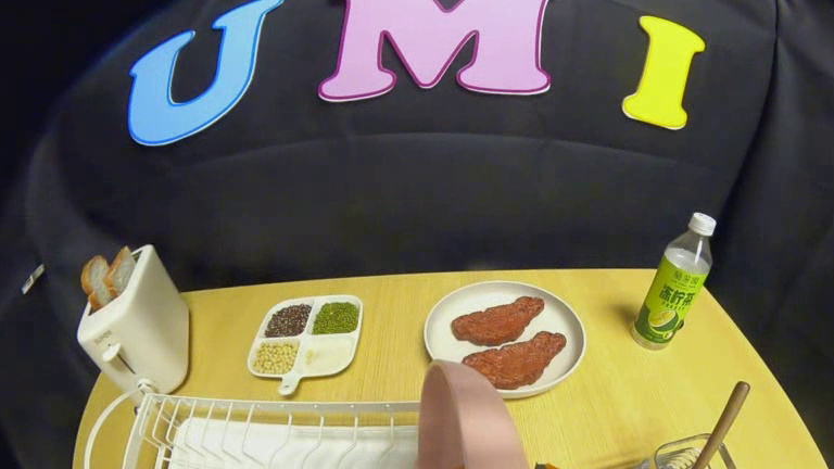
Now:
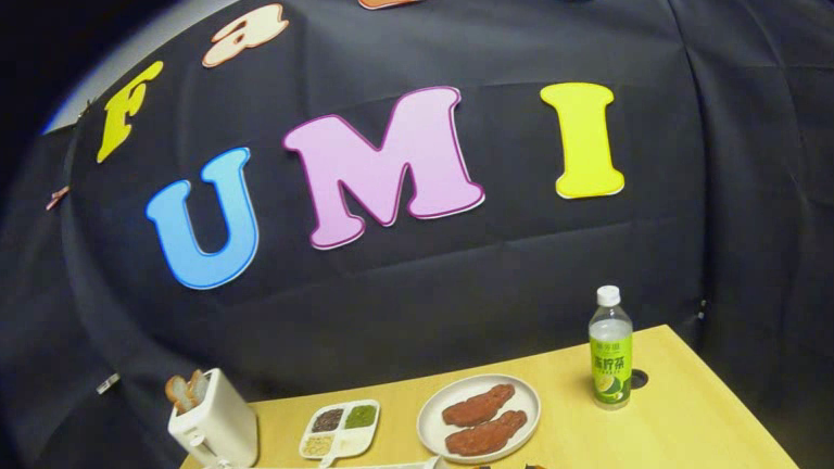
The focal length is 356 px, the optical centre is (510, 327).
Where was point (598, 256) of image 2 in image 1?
[637, 183]
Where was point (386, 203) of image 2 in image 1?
[432, 64]
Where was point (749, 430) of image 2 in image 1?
[778, 395]
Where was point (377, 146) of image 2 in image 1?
[447, 7]
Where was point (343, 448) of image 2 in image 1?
[312, 364]
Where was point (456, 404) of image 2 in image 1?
[471, 314]
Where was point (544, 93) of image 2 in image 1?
[643, 20]
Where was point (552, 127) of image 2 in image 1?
[639, 50]
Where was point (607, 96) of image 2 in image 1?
[699, 45]
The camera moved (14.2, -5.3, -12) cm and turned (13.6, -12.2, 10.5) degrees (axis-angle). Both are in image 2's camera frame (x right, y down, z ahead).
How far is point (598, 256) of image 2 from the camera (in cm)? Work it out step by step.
In image 1: (637, 183)
Lens distortion: too large to triangulate
Depth by eye: about 75.2 cm
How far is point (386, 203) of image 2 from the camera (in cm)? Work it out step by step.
In image 1: (432, 64)
Lens distortion: too large to triangulate
Depth by eye: about 60.0 cm
